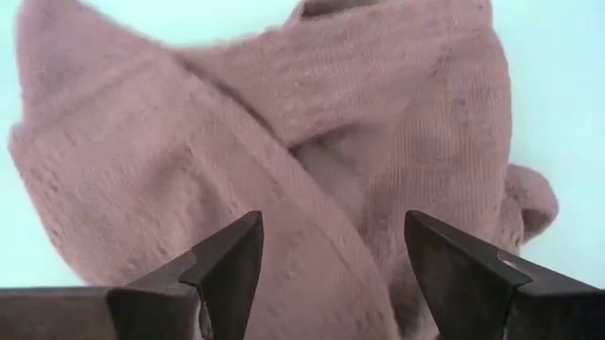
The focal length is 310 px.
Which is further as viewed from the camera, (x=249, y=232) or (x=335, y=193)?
(x=335, y=193)

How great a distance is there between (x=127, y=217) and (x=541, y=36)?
0.254m

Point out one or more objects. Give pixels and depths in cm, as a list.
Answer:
- bunched cloth (285, 142): 14.3 cm

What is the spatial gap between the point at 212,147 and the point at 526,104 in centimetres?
18.2

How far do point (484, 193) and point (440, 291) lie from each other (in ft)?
0.246

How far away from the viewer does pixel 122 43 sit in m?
0.168

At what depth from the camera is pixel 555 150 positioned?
0.179 metres

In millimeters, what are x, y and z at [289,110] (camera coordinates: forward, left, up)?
(142, 7, 29)

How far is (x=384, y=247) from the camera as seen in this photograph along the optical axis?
0.144 metres

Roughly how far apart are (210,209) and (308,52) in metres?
0.085

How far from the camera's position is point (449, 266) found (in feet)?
0.256

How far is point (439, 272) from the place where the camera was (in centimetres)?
8.3

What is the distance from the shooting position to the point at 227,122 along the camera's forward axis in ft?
0.468

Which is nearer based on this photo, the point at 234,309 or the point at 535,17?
the point at 234,309

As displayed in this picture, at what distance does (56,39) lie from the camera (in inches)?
6.80

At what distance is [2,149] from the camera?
0.604 feet

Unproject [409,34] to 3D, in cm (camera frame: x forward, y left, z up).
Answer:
(14.0, -4.8, 6.4)
